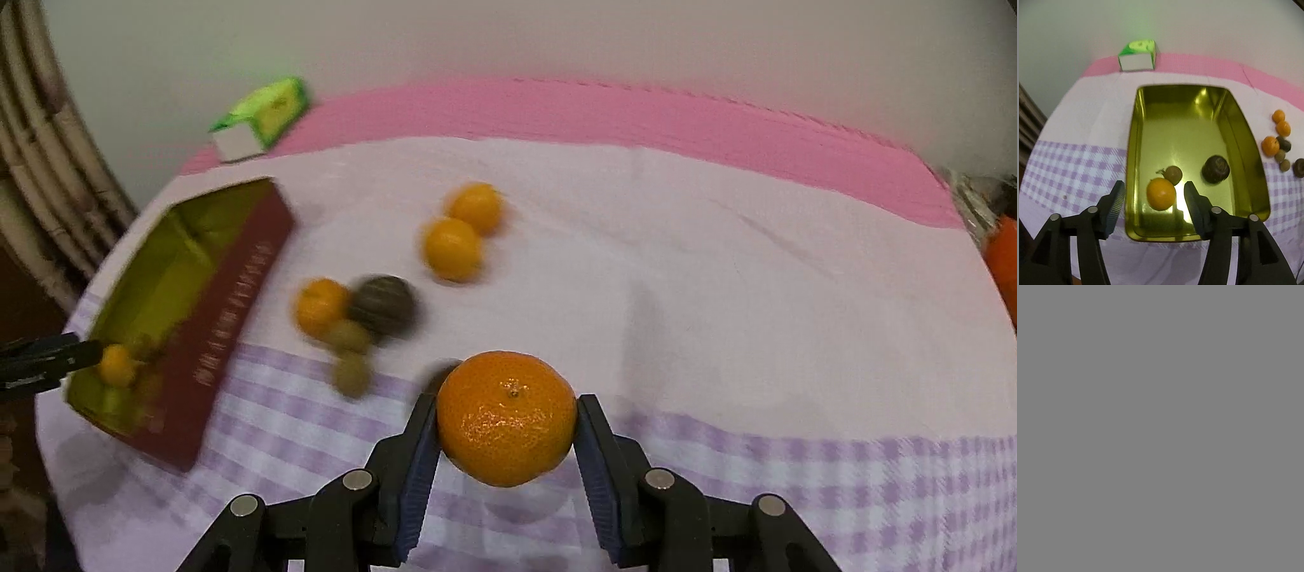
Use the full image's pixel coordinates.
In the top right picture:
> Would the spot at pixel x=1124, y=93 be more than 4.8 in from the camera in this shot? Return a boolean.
true
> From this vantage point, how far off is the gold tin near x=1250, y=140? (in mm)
around 171 mm
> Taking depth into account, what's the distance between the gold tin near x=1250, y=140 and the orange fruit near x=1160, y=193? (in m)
around 0.150 m
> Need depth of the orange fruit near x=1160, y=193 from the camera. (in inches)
around 5.6 in
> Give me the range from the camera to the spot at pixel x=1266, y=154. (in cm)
around 19.7 cm
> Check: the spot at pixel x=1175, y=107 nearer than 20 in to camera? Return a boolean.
true
